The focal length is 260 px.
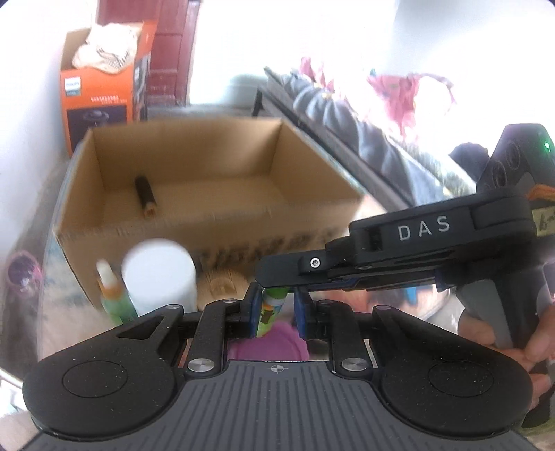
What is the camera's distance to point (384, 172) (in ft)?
1.784

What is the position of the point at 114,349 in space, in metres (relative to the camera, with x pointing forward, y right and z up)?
(0.059, -0.048, -0.035)

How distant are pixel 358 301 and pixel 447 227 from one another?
25.2cm

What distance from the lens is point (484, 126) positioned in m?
0.668

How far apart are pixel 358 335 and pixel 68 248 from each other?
19.5 cm

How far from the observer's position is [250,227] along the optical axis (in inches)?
8.62

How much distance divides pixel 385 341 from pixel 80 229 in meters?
0.266

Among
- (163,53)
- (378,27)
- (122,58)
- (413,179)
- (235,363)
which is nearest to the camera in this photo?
(235,363)

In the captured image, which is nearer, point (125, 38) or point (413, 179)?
point (413, 179)

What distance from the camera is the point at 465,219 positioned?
0.215ft

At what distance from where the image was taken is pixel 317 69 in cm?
91.4

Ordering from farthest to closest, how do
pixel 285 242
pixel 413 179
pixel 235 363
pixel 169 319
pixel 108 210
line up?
1. pixel 413 179
2. pixel 108 210
3. pixel 285 242
4. pixel 169 319
5. pixel 235 363

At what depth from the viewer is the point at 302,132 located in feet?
3.042

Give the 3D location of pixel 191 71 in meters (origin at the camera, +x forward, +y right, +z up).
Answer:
(1.589, -0.641, 1.157)

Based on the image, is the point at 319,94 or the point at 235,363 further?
the point at 319,94

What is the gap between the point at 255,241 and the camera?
235 millimetres

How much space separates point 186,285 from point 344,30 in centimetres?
233.6

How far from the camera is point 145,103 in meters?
1.290

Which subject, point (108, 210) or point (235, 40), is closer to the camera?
point (108, 210)

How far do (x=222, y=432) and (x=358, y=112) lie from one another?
90.5cm

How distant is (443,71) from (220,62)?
68.72 inches

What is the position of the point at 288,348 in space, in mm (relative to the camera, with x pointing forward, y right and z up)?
(217, 9, -108)

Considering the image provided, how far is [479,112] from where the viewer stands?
650 millimetres
